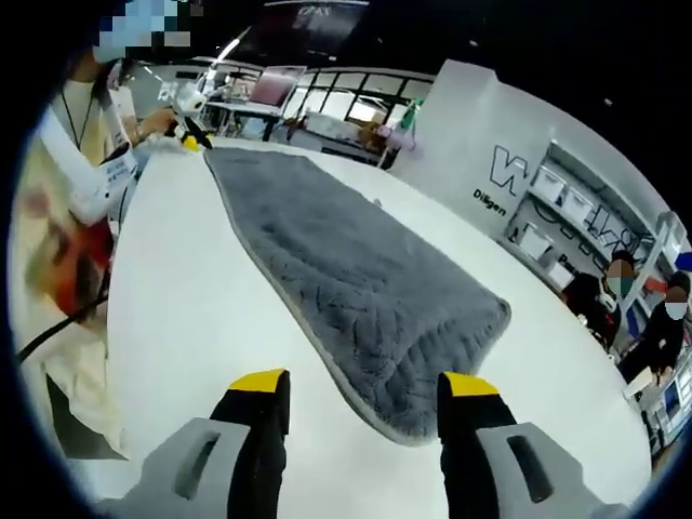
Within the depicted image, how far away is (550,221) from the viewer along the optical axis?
181.2 cm

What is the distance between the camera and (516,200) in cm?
205.9

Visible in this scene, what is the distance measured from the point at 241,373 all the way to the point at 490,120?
121.74 inches

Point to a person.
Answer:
[75, 216]

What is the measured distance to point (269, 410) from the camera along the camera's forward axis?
2.60 inches

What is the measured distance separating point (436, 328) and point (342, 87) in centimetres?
557.1

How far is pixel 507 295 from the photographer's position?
1.300 feet

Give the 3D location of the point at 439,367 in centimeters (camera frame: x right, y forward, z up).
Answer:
(6.5, 16.6, -7.9)

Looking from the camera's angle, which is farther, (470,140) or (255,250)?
(470,140)

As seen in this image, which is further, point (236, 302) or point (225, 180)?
point (225, 180)

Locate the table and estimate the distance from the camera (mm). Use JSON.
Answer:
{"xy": [184, 314], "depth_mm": 118}

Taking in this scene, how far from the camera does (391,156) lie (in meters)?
2.78

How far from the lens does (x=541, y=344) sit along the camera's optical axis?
0.29 m

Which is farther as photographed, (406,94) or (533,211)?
(406,94)

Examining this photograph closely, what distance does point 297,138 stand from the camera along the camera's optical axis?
7.703 feet

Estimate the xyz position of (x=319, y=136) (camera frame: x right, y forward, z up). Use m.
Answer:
(-0.428, 2.155, 1.445)

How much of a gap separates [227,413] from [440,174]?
116.97 inches

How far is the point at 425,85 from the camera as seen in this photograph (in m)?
2.85

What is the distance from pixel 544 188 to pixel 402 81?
10.726 feet
